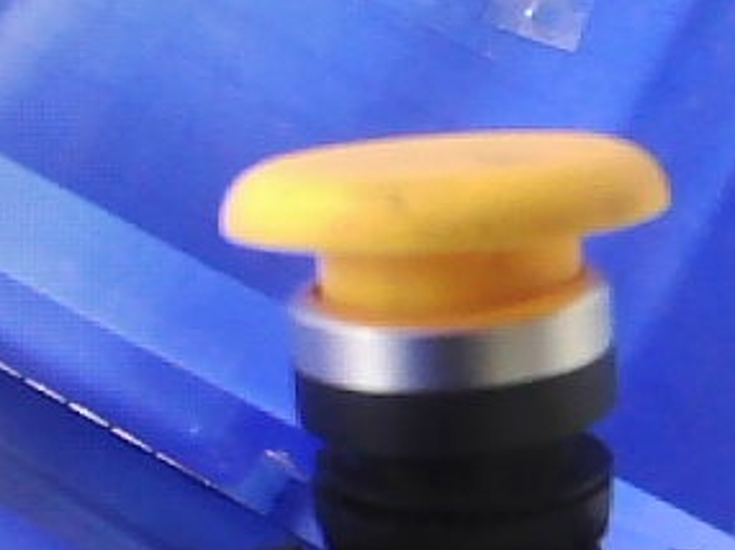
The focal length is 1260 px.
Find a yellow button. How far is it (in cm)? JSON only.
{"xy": [433, 230], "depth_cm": 10.3}
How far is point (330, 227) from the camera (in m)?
0.104
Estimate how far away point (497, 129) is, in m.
0.385
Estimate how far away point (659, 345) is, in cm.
36.3
